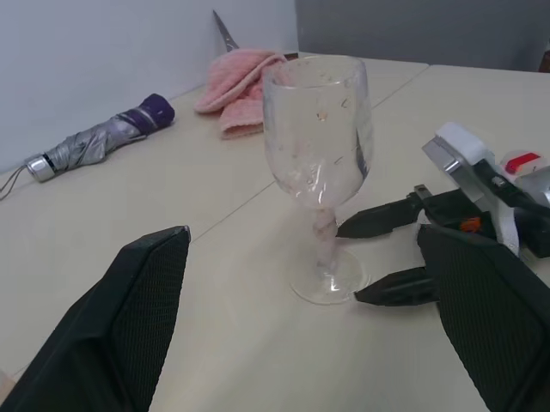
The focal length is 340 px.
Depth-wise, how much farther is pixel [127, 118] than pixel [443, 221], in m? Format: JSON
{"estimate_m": 0.30}

